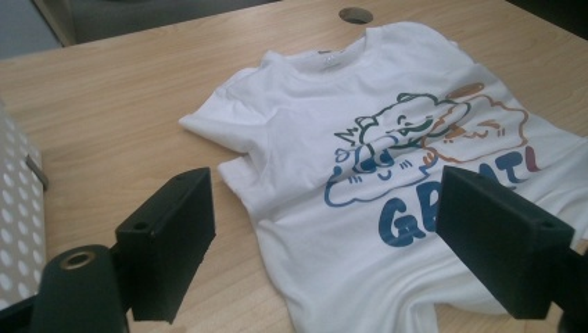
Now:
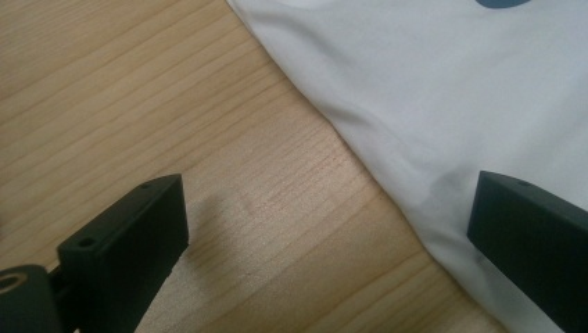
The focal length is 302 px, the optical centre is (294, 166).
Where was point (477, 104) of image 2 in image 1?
out of view
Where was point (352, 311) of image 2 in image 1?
out of view
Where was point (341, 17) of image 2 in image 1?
[332, 300]
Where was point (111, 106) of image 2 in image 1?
out of view
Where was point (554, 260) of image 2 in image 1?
on the gripper
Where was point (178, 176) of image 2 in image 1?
on the gripper
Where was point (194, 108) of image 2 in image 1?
out of view
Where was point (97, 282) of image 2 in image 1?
on the gripper
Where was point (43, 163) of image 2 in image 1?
out of view
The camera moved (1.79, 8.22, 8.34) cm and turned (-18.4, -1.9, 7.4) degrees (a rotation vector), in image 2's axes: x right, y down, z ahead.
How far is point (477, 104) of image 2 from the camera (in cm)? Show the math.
Match in image 1: out of view, so can't triangulate
Depth ≈ 11.2 cm
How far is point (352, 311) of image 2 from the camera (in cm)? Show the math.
Match in image 1: out of view, so can't triangulate
Depth ≈ 9.5 cm
